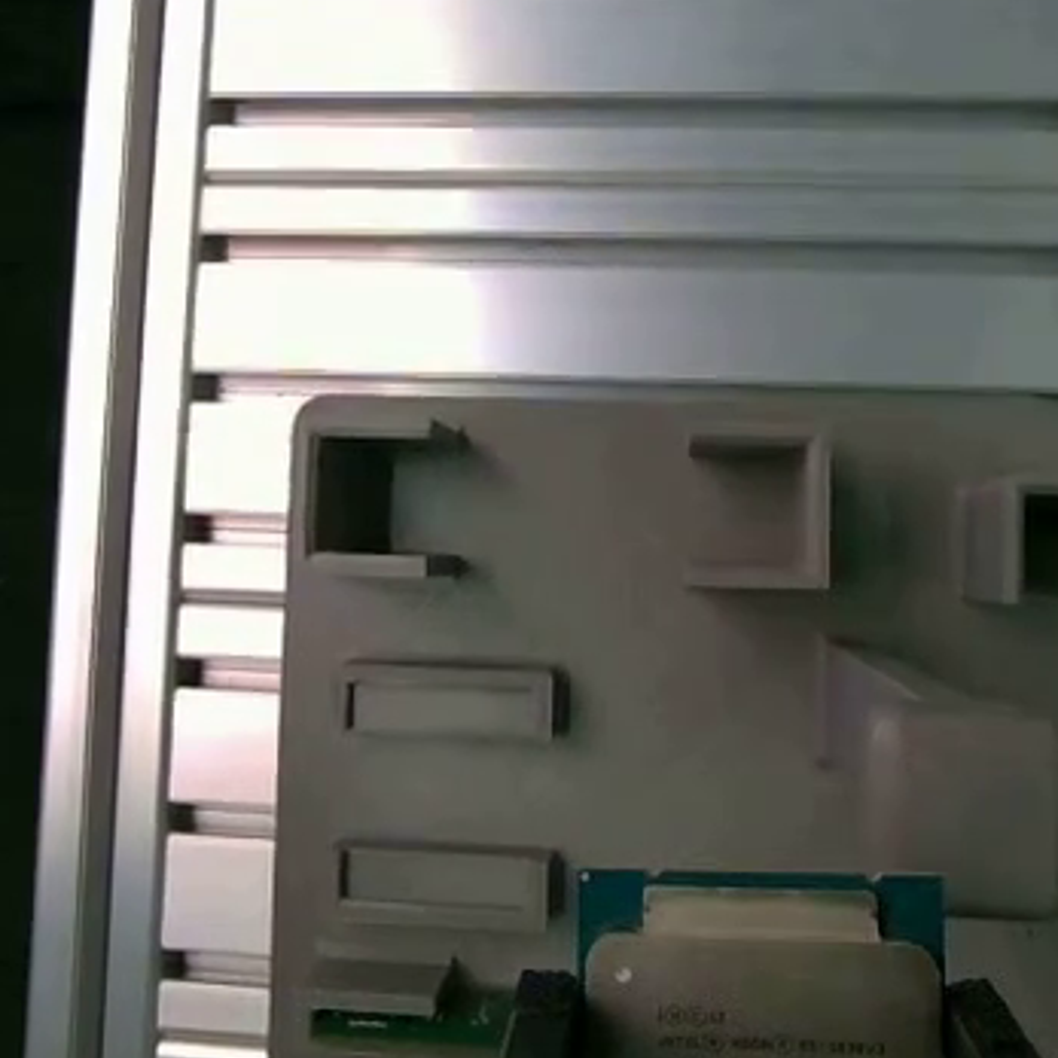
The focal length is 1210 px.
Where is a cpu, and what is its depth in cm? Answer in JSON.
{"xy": [754, 1022], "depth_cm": 12.0}
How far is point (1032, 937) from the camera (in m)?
0.302
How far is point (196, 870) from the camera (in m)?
0.327
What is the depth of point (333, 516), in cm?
29.7
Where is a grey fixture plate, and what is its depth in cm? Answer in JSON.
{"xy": [693, 678], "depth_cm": 31.3}
